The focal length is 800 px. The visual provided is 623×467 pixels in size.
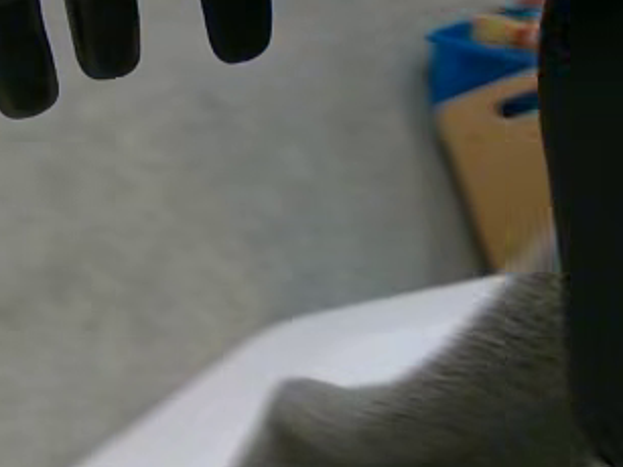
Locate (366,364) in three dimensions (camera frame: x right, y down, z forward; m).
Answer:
(0.046, 0.113, 0.681)

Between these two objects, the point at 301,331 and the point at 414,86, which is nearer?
the point at 301,331

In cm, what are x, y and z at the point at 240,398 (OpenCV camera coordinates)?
(-6.6, 15.3, 72.0)

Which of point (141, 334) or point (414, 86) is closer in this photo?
point (141, 334)

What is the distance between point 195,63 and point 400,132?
44.7 centimetres

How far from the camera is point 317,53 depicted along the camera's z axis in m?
1.169

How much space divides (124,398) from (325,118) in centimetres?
54.3

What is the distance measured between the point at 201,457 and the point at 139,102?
43.0 centimetres

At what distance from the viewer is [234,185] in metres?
0.969

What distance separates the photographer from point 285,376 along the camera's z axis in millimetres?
737

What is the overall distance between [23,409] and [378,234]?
643 mm

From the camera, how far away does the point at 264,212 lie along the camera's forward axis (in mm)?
1003

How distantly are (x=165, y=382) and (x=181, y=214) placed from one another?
192mm

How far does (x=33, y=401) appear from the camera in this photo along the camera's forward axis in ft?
2.257

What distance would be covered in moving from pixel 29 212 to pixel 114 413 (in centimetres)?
20.9

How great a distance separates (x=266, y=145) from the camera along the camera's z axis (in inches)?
40.80

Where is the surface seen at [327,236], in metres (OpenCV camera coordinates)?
(0.020, 0.006, 1.097)

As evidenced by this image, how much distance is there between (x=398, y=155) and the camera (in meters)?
1.290

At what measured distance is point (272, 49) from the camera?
1089 mm

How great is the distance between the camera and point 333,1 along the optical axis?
122.9cm
